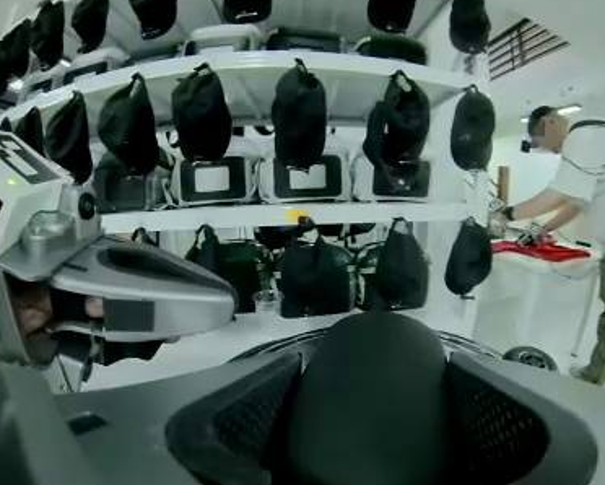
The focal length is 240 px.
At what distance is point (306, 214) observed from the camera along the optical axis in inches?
25.89

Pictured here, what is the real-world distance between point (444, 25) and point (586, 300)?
1.824 meters

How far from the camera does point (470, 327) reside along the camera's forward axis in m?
0.736

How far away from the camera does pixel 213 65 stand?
0.582m

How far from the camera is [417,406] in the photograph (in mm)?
78

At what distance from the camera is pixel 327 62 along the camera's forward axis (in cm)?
57.4

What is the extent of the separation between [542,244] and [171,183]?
1.841 metres

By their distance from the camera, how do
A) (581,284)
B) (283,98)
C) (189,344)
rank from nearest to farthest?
(283,98) < (189,344) < (581,284)

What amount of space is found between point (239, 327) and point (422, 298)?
673 millimetres

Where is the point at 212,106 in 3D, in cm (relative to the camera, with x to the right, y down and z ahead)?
(-22.2, -30.8, 53.5)

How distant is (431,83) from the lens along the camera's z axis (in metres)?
0.579

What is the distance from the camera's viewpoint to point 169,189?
0.861 meters

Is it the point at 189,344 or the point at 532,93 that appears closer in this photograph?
the point at 189,344

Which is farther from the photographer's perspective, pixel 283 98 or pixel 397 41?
pixel 397 41

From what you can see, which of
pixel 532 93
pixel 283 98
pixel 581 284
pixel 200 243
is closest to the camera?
pixel 283 98

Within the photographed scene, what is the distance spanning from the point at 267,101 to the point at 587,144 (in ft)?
4.489

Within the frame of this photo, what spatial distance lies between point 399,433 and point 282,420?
52 mm

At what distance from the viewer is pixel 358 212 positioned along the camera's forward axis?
2.141 ft

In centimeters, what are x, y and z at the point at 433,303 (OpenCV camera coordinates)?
(51.8, 25.7, 88.2)

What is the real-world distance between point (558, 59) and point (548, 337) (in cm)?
351.2

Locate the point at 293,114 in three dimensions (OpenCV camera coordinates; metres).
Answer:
(-0.030, -0.286, 0.524)

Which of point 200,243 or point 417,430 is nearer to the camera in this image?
point 417,430

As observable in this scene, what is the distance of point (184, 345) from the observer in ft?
2.511
